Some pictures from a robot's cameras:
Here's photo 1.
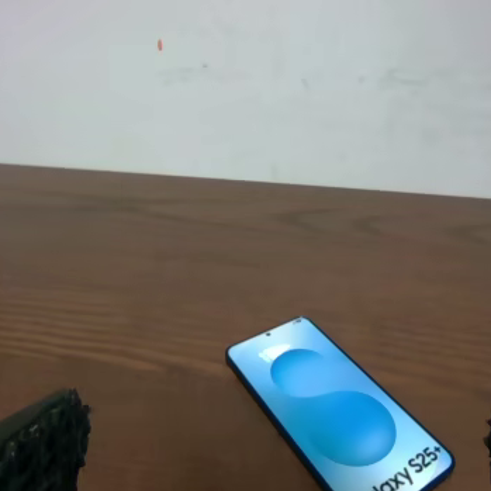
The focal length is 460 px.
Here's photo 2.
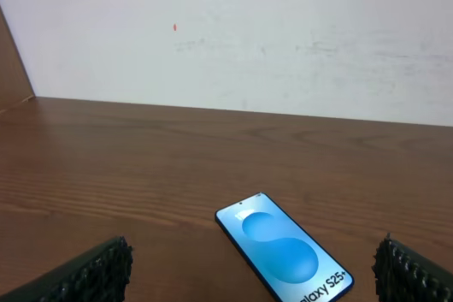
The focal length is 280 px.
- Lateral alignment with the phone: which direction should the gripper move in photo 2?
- Right
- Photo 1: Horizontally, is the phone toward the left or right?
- Right
